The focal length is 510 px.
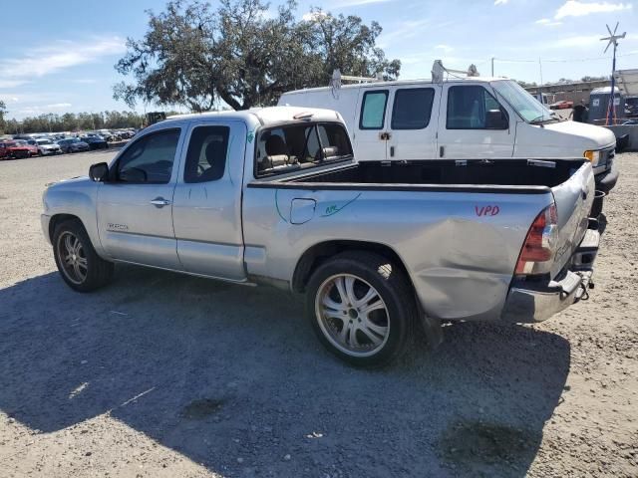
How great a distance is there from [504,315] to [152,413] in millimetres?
2365

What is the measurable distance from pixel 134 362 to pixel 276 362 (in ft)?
3.79

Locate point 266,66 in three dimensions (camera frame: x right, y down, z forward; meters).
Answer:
(-4.02, -13.29, 38.94)

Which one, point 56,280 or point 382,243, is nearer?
point 382,243

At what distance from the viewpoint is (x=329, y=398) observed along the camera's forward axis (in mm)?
3404

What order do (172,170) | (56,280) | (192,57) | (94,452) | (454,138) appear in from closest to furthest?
1. (94,452)
2. (172,170)
3. (56,280)
4. (454,138)
5. (192,57)

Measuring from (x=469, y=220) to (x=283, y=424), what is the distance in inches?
66.8

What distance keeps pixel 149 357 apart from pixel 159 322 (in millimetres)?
706

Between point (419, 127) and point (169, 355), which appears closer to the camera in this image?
point (169, 355)

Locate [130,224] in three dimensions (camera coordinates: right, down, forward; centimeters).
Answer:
(-186, -14, 500)

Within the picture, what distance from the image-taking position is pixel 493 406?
320cm

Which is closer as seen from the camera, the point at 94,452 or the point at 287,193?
the point at 94,452

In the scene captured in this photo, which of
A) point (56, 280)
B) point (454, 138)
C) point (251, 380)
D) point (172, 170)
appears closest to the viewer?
point (251, 380)

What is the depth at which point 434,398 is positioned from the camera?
3.33m

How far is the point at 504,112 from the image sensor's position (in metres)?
7.15

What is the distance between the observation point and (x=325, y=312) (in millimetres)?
3844

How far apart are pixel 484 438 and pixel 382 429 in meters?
0.59

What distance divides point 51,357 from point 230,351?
1.52m

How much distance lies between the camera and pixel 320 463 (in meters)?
2.79

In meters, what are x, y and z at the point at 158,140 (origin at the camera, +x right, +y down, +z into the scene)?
(-1.56, -0.95, 4.89)

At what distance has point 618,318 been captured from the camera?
4.27 metres

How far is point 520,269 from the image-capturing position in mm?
3029

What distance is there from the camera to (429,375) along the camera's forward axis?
11.8ft
